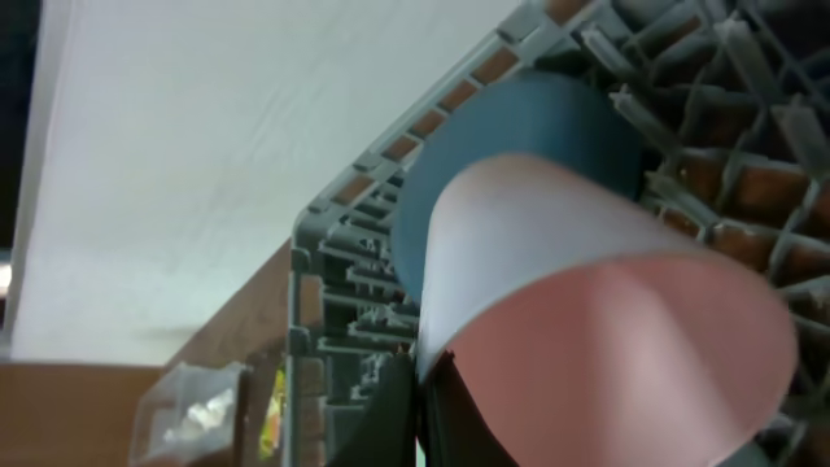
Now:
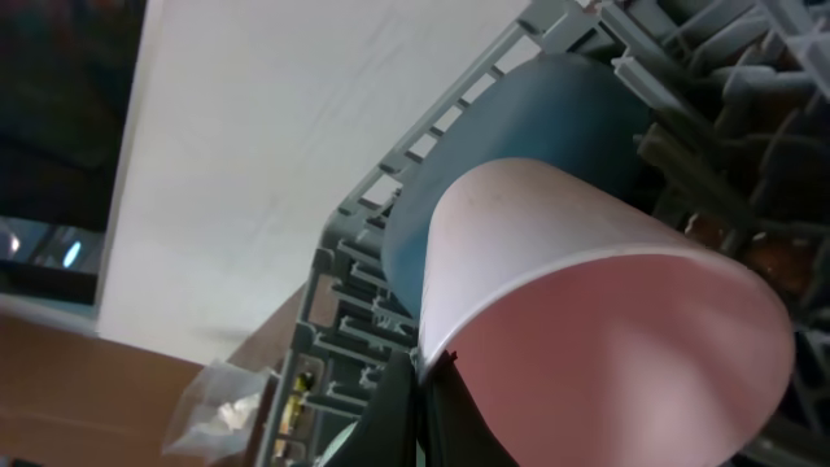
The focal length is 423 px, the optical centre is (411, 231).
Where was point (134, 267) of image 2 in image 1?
[56, 282]
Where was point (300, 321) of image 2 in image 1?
[292, 325]
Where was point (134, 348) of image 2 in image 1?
[63, 362]
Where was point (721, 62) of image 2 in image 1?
[678, 75]
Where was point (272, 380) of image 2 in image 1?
[245, 375]
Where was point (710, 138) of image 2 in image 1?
[679, 149]
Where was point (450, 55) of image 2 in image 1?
[405, 43]
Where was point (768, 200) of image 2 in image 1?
[728, 203]
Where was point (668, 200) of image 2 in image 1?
[646, 201]
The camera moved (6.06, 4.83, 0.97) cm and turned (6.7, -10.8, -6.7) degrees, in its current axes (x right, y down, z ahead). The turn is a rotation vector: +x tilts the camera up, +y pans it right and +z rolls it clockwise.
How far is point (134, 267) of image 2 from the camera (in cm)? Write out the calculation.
In image 1: (56, 282)
Lens distortion: small
Without the rotation = (56, 282) rotated by (-6.7, 10.8, 6.7) degrees = (165, 290)
Shift in x = 165 - 134 = 31 px
Pixels from centre = 165 - 411 = -246 px
Depth = (focal length · move right - pixels from centre · move ahead) / shift = (423 · 6.06 - (-246) · 0.97) / 31 = (2563.38 - (-238.62)) / 31 = 2802 / 31 = 90.4 cm
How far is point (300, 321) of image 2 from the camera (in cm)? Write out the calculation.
In image 1: (292, 325)
Lens distortion: small
Without the rotation = (292, 325) rotated by (-6.7, 10.8, 6.7) degrees = (359, 364)
Shift in x = 359 - 300 = 59 px
Pixels from centre = 359 - 411 = -52 px
Depth = (focal length · move right - pixels from centre · move ahead) / shift = (423 · 6.06 - (-52) · 0.97) / 59 = (2563.38 - (-50.44)) / 59 = 2613.82 / 59 = 44.3 cm
